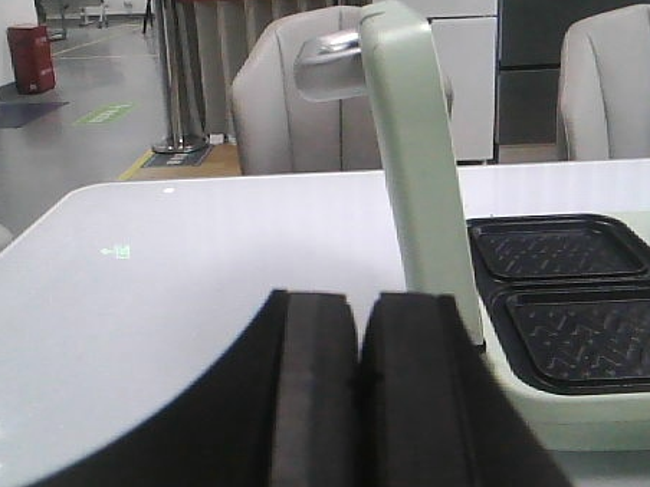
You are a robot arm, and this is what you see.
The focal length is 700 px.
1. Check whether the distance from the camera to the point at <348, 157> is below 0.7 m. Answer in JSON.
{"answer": false}
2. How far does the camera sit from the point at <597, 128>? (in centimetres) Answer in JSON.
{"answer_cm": 130}
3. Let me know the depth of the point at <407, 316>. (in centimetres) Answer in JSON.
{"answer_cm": 11}
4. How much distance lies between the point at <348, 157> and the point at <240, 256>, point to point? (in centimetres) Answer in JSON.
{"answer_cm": 97}
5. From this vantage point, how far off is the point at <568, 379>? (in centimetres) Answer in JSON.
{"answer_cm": 37}
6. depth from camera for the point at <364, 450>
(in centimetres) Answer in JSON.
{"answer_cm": 8}
